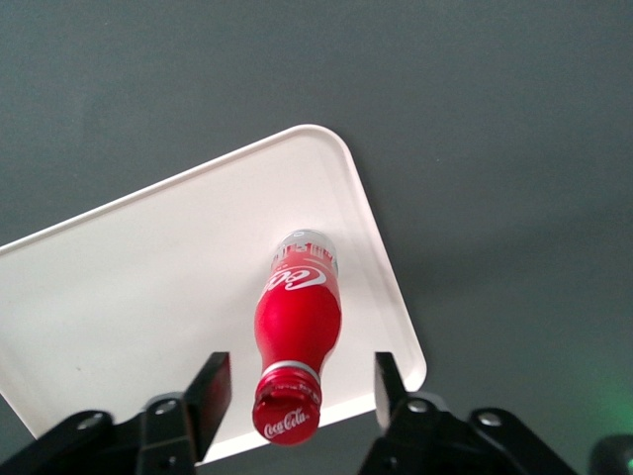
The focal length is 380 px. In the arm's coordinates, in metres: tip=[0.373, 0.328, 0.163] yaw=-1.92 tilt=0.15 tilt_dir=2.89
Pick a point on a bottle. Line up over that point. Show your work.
Bottle: pixel (296, 322)
Where the gripper would land: (297, 369)
Error right in the picture ≈ -0.001 m
Error up in the picture ≈ 0.005 m
Picture right, in the arm's axes = (cos(yaw), sin(yaw)) = (cos(-1.92), sin(-1.92)) = (-0.342, -0.940)
Picture up, in the arm's axes = (-sin(yaw), cos(yaw)) = (0.940, -0.342)
Move = error right × picture right + error up × picture up = -0.001 × (-0.342, -0.940) + 0.005 × (0.940, -0.342) = (0.005, -0.001) m
New position = tip + move = (0.373, 0.328) + (0.005, -0.001) = (0.378, 0.327) m
Length of the move = √(0.005² + (-0.001)²) = 0.005 m
Lined up before moving (within 0.02 m)? 0.005 < 0.02, so yes
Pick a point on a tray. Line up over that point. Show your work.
Tray: pixel (149, 286)
Where the gripper would land: (297, 369)
Error right in the picture ≈ -0.139 m
Error up in the picture ≈ -0.036 m, ignoring height (the point only appears above the landing spot because of the viewpoint)
Picture right, in the arm's axes = (cos(yaw), sin(yaw)) = (cos(-1.92), sin(-1.92)) = (-0.342, -0.940)
Picture up, in the arm's axes = (-sin(yaw), cos(yaw)) = (0.940, -0.342)
Move = error right × picture right + error up × picture up = -0.139 × (-0.342, -0.940) + (-0.036) × (0.940, -0.342) = (0.014, 0.143) m
New position = tip + move = (0.373, 0.328) + (0.014, 0.143) = (0.387, 0.471) m
Length of the move = √(0.014² + 0.143²) = 0.144 m
Lined up before moving (within 0.02 m)? 0.144 ≥ 0.02, so no
